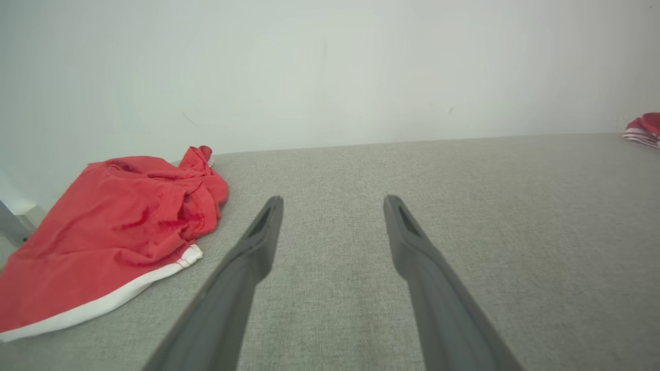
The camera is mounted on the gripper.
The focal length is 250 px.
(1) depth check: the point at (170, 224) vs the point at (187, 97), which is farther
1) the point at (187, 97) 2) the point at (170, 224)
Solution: 1)
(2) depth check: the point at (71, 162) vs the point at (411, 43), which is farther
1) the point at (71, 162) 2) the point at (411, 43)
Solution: 1)
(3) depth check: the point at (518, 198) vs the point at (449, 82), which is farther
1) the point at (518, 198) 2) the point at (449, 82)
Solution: 2)
